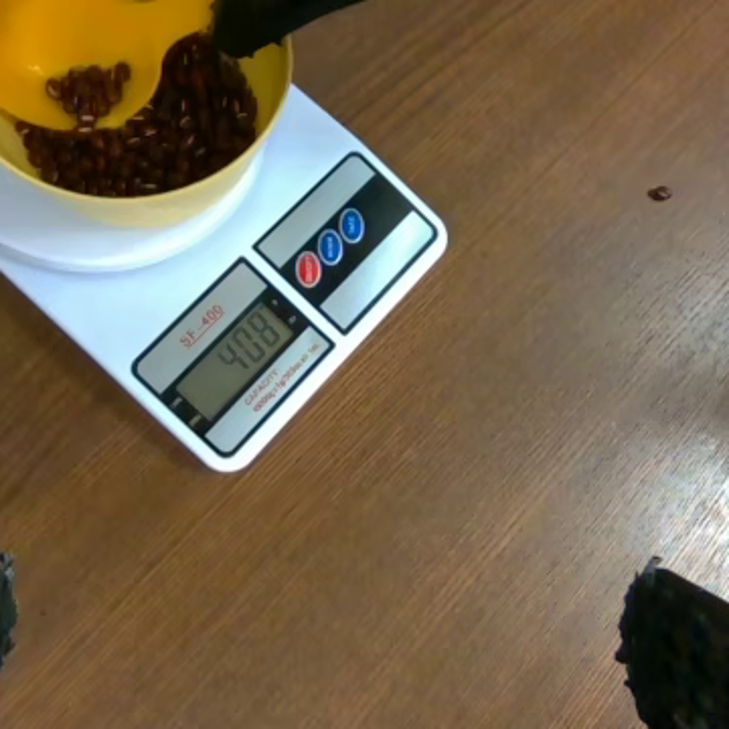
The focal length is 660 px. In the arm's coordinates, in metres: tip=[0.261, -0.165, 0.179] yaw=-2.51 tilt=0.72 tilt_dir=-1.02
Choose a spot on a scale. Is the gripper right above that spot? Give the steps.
Scale: at (290, 304)
Going straight down, the gripper lands at: (293, 560)
Gap right in the picture ~ -0.004 m
Gap up in the picture ~ 0.107 m
Picture right, in the arm's axes = (cos(yaw), sin(yaw)) = (cos(-2.51), sin(-2.51)) = (-0.807, -0.590)
Picture up, in the arm's axes = (-sin(yaw), cos(yaw)) = (0.590, -0.807)
Move = gap right * picture right + gap up * picture up = -0.004 * (-0.807, -0.590) + 0.107 * (0.590, -0.807) = (0.066, -0.084) m
Target = tip + move = (0.261, -0.165) + (0.066, -0.084) = (0.327, -0.249) m
Length of the move = sqrt(0.066**2 + (-0.084)**2) = 0.107 m
Lined up (within 0.02 m)? 0.107 >= 0.02, so no
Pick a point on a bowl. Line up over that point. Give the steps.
Bowl: at (116, 84)
Going straight down, the gripper lands at: (293, 560)
Gap right in the picture ~ -0.073 m
Gap up in the picture ~ 0.178 m
Picture right, in the arm's axes = (cos(yaw), sin(yaw)) = (cos(-2.51), sin(-2.51)) = (-0.807, -0.590)
Picture up, in the arm's axes = (-sin(yaw), cos(yaw)) = (0.590, -0.807)
Move = gap right * picture right + gap up * picture up = -0.073 * (-0.807, -0.590) + 0.178 * (0.590, -0.807) = (0.164, -0.101) m
Target = tip + move = (0.261, -0.165) + (0.164, -0.101) = (0.425, -0.266) m
Length of the move = sqrt(0.164**2 + (-0.101)**2) = 0.193 m
Lined up to begin with (within 0.02 m)? 0.193 >= 0.02, so no
